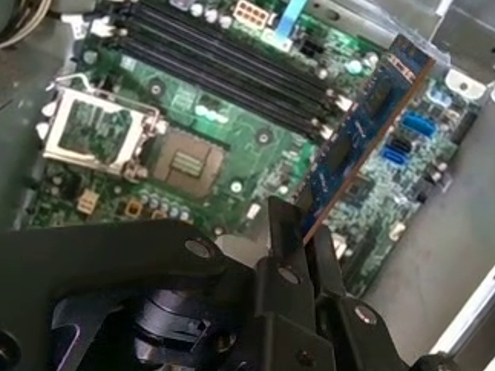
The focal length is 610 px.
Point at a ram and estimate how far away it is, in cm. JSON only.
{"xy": [367, 124], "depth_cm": 14.8}
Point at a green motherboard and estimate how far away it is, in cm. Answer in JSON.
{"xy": [192, 124], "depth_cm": 39.2}
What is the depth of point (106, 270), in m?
0.09
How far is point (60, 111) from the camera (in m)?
0.36
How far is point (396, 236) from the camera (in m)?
0.43
